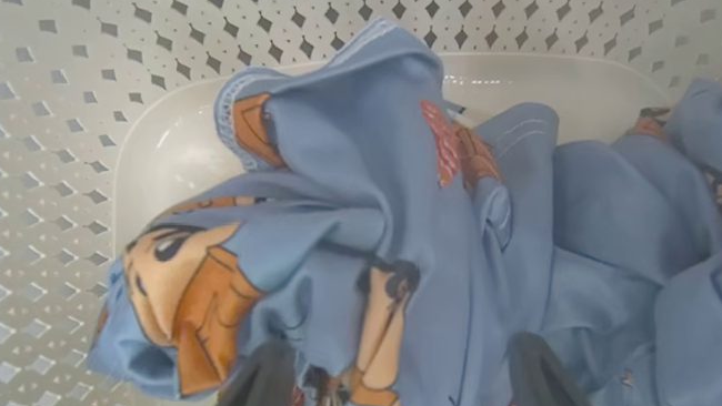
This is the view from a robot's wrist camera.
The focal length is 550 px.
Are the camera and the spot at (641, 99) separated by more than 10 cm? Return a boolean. true
